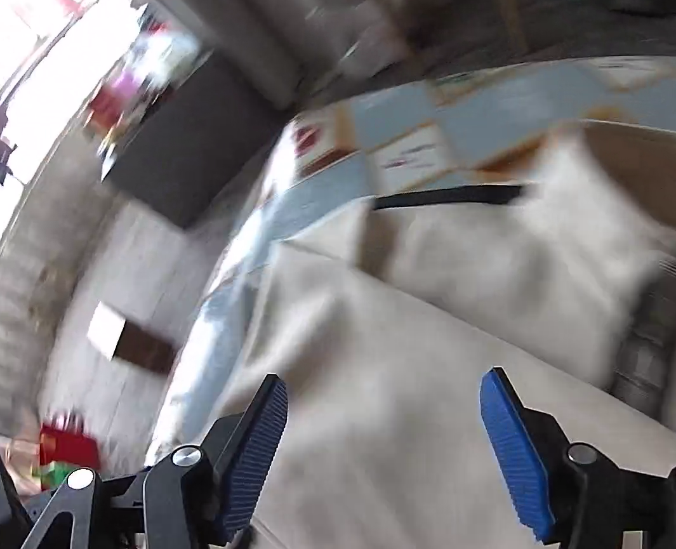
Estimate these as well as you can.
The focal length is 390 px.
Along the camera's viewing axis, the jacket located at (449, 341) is 0.207 meters out.
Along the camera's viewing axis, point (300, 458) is 0.219 meters out.
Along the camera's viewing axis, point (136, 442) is 1.102 meters out.
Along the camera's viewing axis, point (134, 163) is 1.170 meters out.
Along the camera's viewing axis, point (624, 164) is 0.161 meters out.
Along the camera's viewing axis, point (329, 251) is 0.272 meters out.
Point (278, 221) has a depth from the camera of 0.353 meters.
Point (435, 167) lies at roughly 0.283 meters from the camera.
